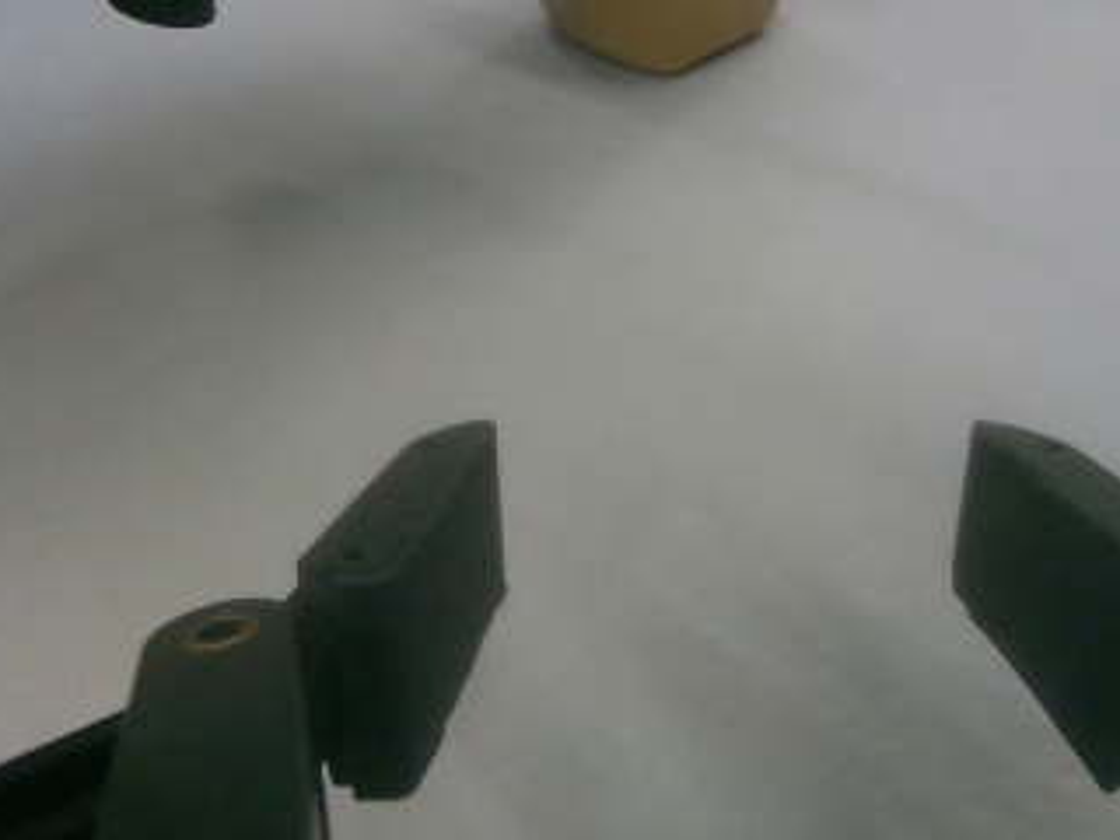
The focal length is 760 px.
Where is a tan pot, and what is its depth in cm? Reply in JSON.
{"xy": [656, 36], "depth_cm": 23.2}
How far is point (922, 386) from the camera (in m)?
0.157
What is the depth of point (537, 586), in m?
0.136
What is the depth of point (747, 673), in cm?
12.3
